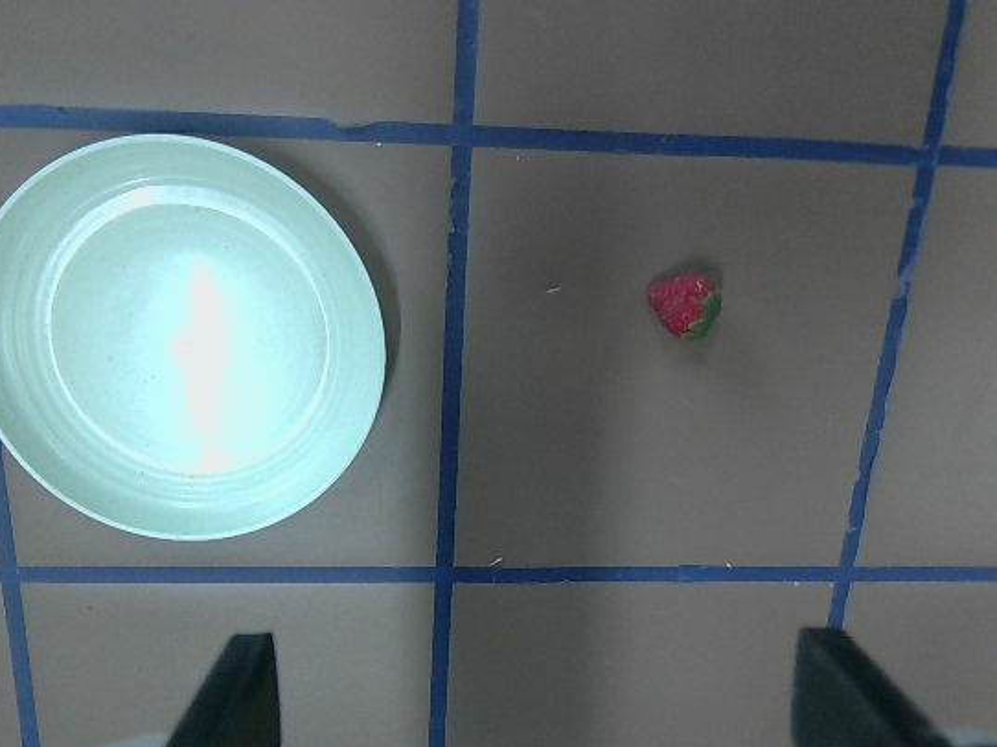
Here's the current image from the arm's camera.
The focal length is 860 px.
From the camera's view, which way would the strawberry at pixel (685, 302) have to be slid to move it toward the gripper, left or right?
left

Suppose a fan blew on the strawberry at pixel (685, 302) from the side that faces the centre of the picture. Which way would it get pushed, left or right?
right

